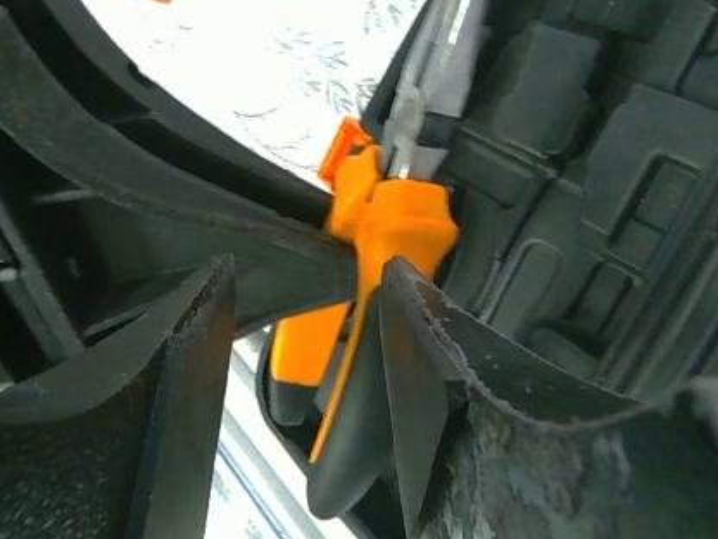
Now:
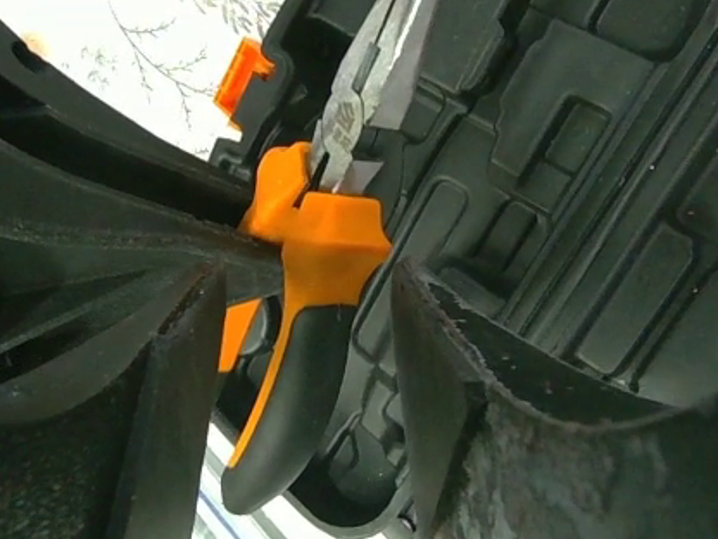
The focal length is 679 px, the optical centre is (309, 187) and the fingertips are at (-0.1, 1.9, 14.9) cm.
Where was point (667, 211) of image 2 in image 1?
out of view
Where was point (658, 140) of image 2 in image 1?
out of view
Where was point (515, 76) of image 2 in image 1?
[601, 139]
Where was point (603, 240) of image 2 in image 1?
[699, 296]
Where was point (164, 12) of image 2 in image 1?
[273, 98]
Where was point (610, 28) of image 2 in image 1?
[695, 90]
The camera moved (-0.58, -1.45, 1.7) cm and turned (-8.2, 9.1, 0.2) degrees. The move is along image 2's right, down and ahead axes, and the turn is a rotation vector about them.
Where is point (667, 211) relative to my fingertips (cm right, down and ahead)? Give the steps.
Match in image 1: out of view, so can't triangulate
Depth ≈ 20.9 cm
Right of the camera = (x - centre x) × depth / focal length = (667 - 309) × 20.9 / 679 = 11.0 cm
Down from the camera = (y - centre y) × depth / focal length = (211 - 187) × 20.9 / 679 = 0.7 cm
From the fingertips = (right, down, depth) - fingertips = (11.0, 0.7, 20.9) - (-0.1, 1.9, 14.9) = (11.1, -1.2, 6.0) cm
Between the fingers? no
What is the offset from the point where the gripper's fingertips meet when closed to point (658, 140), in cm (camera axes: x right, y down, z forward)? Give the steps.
Match in image 1: out of view, so can't triangulate
Depth ≈ 20.4 cm
Right of the camera = (x - centre x) × depth / focal length = (658 - 309) × 20.4 / 679 = 10.5 cm
Down from the camera = (y - centre y) × depth / focal length = (140 - 187) × 20.4 / 679 = -1.4 cm
From the fingertips = (right, down, depth) - fingertips = (10.5, -1.4, 20.4) - (-0.1, 1.9, 14.9) = (10.6, -3.3, 5.5) cm
Between the fingers? no
